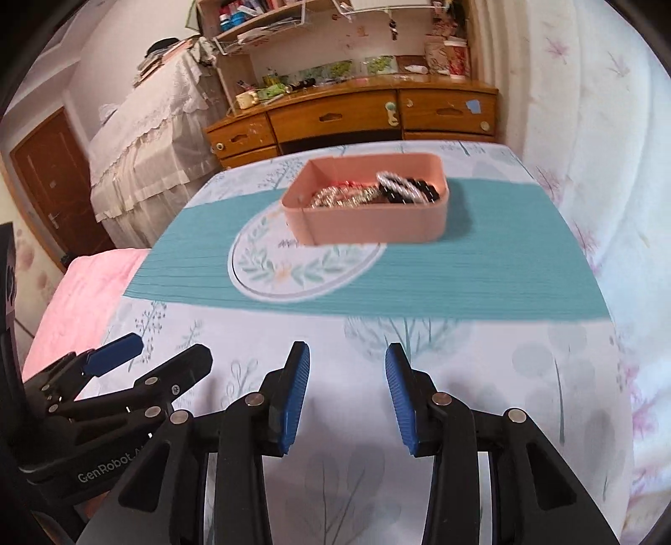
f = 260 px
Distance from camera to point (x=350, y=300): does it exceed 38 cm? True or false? False
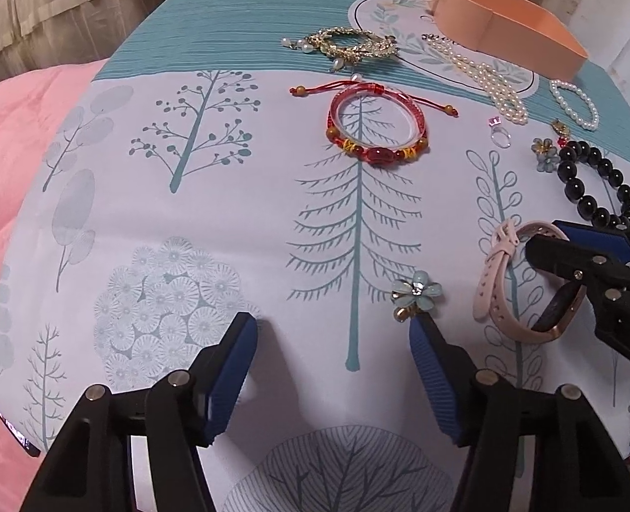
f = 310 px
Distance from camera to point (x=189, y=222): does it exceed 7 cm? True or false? True
